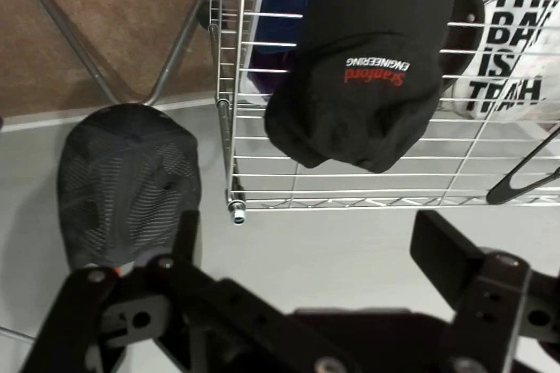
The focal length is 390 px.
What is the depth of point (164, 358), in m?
0.742
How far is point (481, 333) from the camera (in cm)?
7.9
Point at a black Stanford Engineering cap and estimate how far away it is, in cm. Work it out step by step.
Position in the image: (362, 104)
Edges: (288, 72), (442, 90)
Span in the image = √((442 - 288)² + (90 - 72)²) = 155 px
Physical span ≈ 17.6 cm
Distance from the camera = focal length · physical span / span in the image = 390 · 17.6 / 155 = 44.3 cm
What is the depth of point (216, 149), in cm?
123.9
